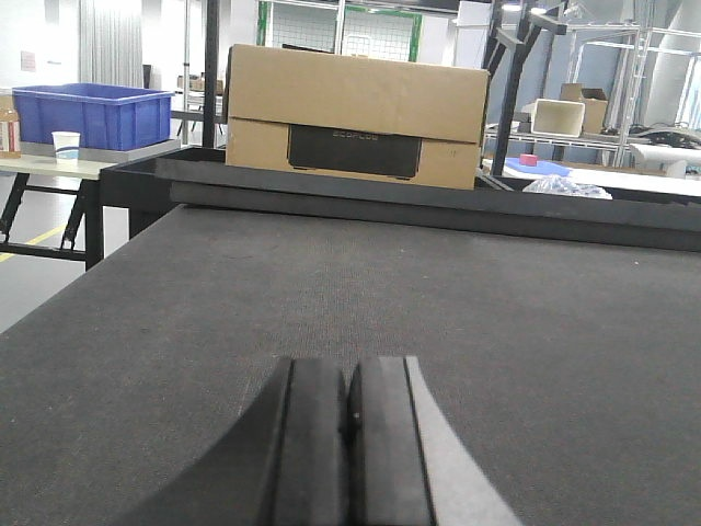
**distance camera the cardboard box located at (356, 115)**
93.4 centimetres

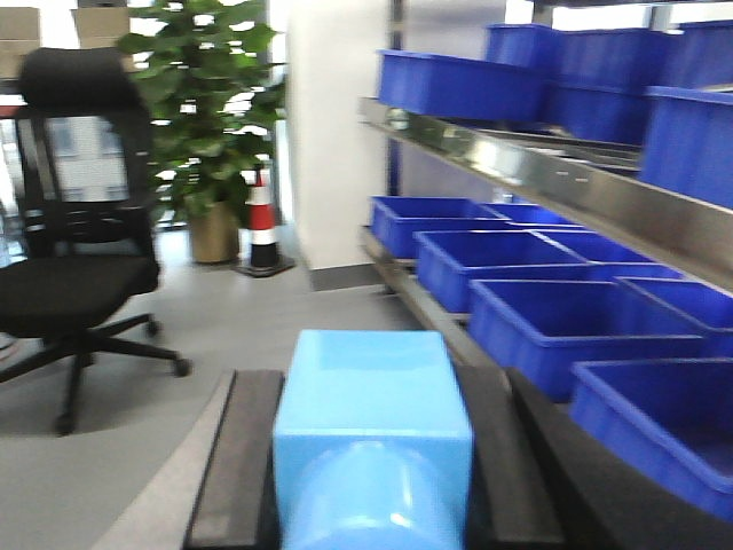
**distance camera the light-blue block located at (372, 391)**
9.7 centimetres

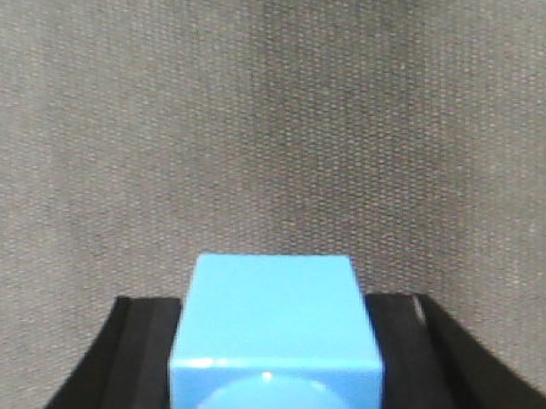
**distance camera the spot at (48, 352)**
21.5 centimetres

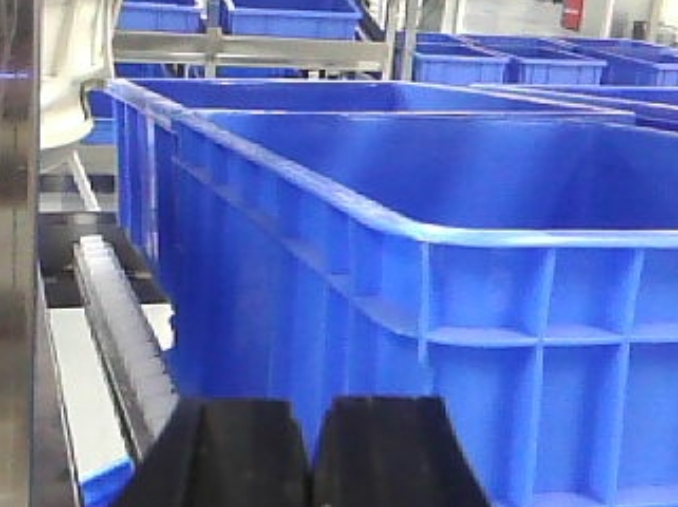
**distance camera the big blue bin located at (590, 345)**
29.8 centimetres

